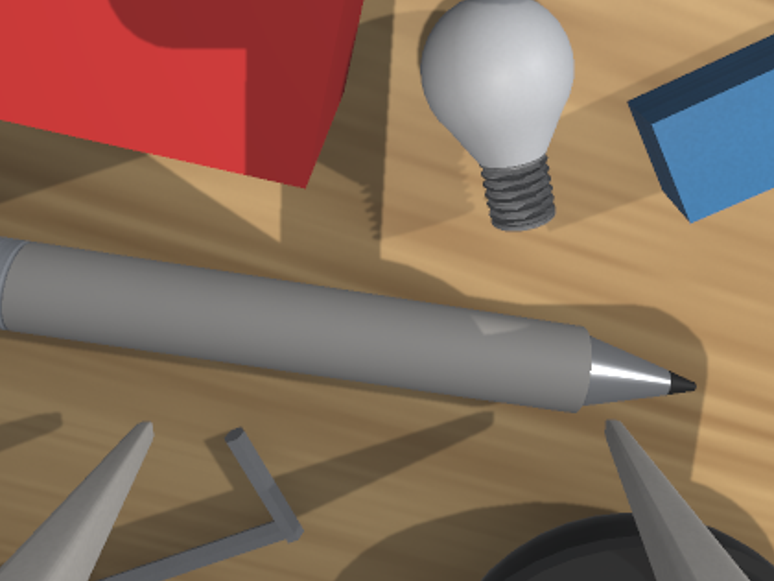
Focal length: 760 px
The distance separating the hex key at [214, 548] from the fingertips is 6 centimetres.
I need to move sideways to line up with the bulb at [502, 96], and the move is 2 centimetres to the right.
From the wrist cam's viewpoint, getting the tool on the marker at [279, 325] means going up.
The gripper-frame move from the fingertips to pixel [485, 465] is 2 centimetres to the right, 2 centimetres down and 2 centimetres forward.
